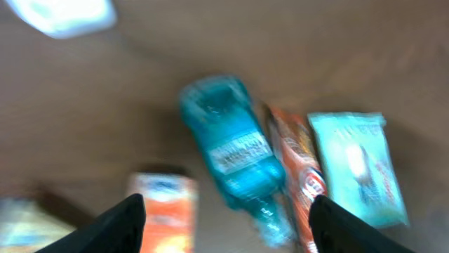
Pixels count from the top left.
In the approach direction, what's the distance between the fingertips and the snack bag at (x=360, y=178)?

approx. 118 millimeters

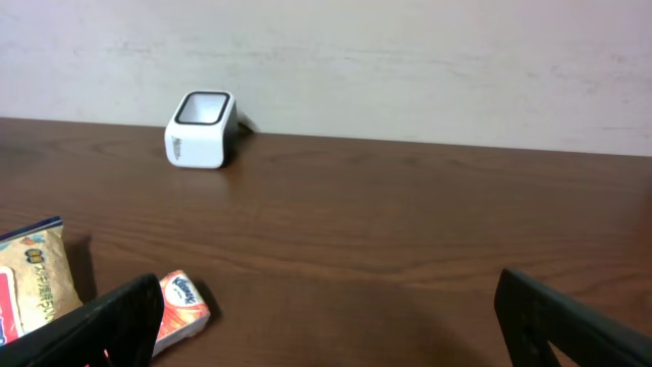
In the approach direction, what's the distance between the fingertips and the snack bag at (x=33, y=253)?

approx. 161 millimeters

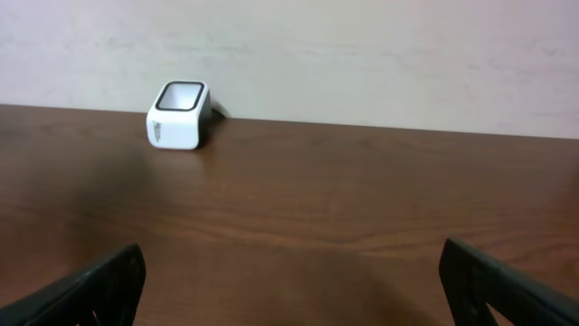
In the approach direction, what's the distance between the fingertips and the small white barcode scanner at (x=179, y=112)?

approx. 393 millimeters

